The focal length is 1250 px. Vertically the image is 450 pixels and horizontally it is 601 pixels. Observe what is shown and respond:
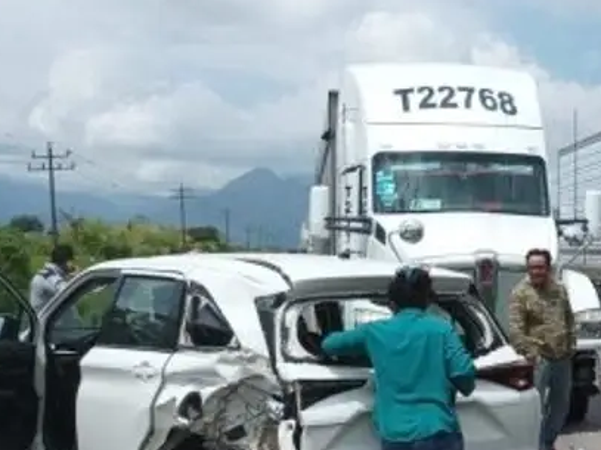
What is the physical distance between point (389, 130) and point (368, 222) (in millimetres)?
1041

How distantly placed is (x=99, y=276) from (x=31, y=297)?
5.58m

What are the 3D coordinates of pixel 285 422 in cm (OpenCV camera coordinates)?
(-7, 94, 599)

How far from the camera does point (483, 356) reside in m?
6.62

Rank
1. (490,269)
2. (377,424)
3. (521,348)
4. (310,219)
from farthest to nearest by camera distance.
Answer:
(310,219) → (490,269) → (521,348) → (377,424)

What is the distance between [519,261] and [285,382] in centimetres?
617

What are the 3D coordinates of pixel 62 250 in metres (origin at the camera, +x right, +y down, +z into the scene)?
(-2.57, 0.28, 14.13)

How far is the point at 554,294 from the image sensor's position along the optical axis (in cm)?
980

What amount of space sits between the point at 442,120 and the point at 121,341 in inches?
250

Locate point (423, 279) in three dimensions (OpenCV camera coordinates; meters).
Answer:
(0.59, 0.26, 5.99)

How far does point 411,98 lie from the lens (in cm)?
1323

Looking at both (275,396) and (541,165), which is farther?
(541,165)

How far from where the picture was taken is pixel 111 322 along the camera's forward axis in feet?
25.5

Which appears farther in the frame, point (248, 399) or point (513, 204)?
point (513, 204)

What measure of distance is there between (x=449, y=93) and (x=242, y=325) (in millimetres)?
7322

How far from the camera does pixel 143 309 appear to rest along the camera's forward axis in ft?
24.5

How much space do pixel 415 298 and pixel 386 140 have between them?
709cm

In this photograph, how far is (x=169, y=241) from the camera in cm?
5371

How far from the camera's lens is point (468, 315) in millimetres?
6842

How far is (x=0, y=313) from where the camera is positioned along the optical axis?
816 cm

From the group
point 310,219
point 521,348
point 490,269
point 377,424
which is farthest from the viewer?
point 310,219

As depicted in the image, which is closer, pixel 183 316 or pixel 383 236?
pixel 183 316

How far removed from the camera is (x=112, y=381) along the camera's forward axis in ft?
23.8
